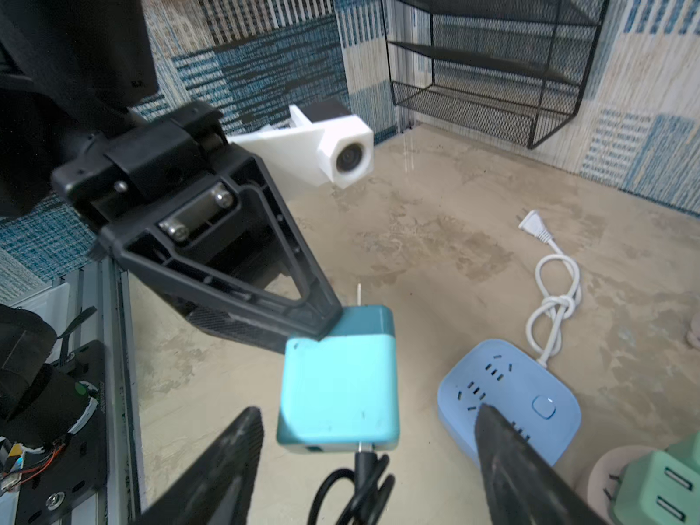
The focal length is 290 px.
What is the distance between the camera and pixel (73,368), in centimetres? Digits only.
39.7
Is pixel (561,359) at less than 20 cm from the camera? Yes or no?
no
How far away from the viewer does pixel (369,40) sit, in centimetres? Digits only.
64.9
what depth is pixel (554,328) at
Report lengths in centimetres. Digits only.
29.4
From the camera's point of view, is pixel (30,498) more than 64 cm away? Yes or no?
no
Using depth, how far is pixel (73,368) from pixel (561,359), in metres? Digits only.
0.574
